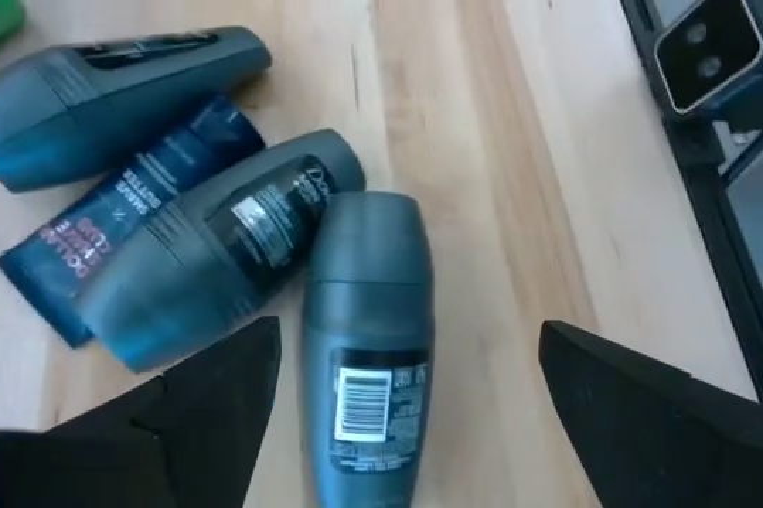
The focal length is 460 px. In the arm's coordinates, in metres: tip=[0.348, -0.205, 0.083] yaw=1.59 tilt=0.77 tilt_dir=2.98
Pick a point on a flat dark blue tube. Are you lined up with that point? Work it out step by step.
Flat dark blue tube: pixel (128, 204)
Spot straight below the gripper: (387, 359)
Offset right in the image ≈ -0.088 m
Offset up in the image ≈ 0.054 m
Image right, in the arm's axes = (cos(yaw), sin(yaw)) = (cos(1.59), sin(1.59)) = (-0.019, 1.000)
Image up, in the arm's axes = (-sin(yaw), cos(yaw)) = (-1.000, -0.019)
Move = offset right × image right + offset up × image up = -0.088 × (-0.019, 1.000) + 0.054 × (-1.000, -0.019) = (-0.052, -0.089) m
Target = tip + move = (0.348, -0.205) + (-0.052, -0.089) = (0.296, -0.294) m
Length of the move = √((-0.052)² + (-0.089)²) = 0.103 m
Lined up (within 0.02 m)? 0.103 ≥ 0.02, so no
